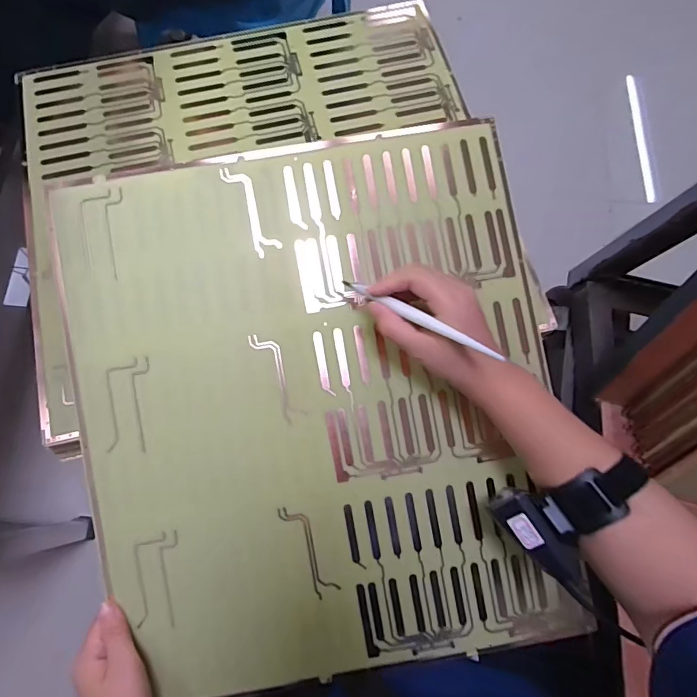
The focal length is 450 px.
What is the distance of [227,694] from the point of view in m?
0.39

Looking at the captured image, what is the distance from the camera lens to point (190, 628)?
0.39 m

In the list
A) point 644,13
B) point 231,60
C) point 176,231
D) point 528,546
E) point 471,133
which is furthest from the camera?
point 644,13

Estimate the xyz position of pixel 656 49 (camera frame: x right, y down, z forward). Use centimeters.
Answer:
(82.9, -81.7, 133.1)

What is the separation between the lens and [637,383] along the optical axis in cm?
64.9

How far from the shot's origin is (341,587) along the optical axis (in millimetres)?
404

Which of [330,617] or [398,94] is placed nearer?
[330,617]

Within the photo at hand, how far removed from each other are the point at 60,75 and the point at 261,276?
0.36 m

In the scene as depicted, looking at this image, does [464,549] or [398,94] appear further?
[398,94]

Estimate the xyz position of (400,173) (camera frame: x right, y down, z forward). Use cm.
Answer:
(4.6, -16.6, 43.2)

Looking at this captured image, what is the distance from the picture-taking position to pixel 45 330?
1.291ft

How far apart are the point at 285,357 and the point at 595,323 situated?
1.820 ft

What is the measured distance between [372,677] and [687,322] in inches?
20.87

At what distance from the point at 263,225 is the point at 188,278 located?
0.278ft

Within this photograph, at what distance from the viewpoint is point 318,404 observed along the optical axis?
0.41m

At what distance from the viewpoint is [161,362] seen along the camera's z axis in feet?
1.27

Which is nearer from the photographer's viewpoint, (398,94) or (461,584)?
(461,584)

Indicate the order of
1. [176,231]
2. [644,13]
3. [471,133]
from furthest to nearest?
1. [644,13]
2. [471,133]
3. [176,231]

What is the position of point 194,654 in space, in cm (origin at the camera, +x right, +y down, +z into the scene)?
(-14.0, 27.6, 38.7)

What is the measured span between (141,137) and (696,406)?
0.70 metres

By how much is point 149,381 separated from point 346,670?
31.6cm

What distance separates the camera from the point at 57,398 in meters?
0.38

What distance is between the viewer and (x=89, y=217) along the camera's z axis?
0.39m
